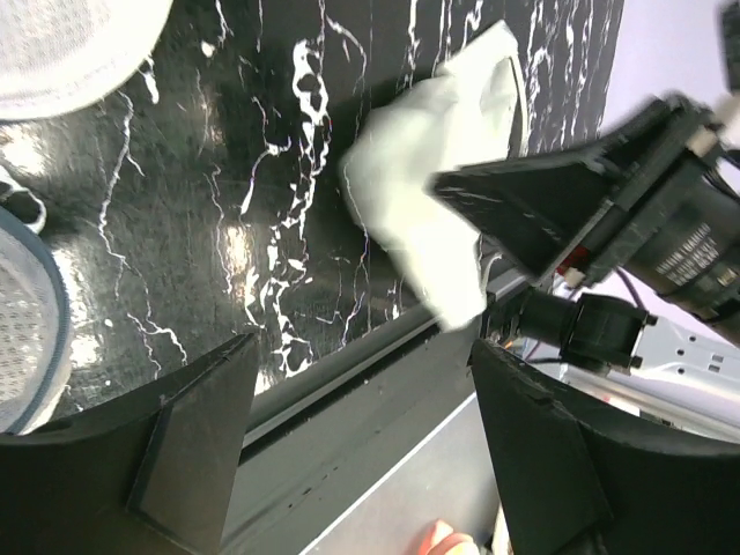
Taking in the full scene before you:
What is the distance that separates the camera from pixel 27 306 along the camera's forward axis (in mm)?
177

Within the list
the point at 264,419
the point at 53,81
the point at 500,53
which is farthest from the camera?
the point at 500,53

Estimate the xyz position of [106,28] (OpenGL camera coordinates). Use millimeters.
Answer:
(-98, 94, -165)

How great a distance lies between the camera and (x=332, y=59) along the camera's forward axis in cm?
25.9

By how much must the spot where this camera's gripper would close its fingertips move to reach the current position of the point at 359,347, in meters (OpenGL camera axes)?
(-0.008, -0.032, -0.207)

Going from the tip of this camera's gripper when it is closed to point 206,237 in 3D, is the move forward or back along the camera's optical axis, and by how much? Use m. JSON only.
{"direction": "forward", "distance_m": 0.080}

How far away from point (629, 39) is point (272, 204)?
660 millimetres

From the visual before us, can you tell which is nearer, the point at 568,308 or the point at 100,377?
the point at 100,377

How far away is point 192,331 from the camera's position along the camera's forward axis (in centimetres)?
23.7

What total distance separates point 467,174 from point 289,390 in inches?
7.24

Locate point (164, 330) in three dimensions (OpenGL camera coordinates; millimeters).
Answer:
(-104, -24, -225)

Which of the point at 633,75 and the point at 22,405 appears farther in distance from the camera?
the point at 633,75

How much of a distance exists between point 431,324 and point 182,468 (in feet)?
1.178

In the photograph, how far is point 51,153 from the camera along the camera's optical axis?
0.559 ft

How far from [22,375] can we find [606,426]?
212 millimetres

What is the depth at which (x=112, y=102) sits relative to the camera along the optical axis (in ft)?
0.594

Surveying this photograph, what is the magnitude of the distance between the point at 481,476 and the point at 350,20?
0.617 meters

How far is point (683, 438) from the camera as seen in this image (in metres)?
0.063

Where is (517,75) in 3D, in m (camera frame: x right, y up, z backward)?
(0.136, 0.193, -0.419)

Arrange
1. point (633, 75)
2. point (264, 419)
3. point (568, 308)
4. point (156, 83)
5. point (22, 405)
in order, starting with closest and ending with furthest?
1. point (22, 405)
2. point (156, 83)
3. point (264, 419)
4. point (568, 308)
5. point (633, 75)

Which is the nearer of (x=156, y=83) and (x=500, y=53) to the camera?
(x=156, y=83)

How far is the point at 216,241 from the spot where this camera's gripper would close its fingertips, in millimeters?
123

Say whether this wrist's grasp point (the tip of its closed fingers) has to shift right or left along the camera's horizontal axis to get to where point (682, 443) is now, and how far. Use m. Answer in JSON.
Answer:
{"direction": "right", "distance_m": 0.043}

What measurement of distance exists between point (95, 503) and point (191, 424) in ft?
0.102

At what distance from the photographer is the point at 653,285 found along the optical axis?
227mm

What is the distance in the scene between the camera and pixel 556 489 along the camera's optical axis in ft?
0.268

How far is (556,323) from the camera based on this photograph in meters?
0.533
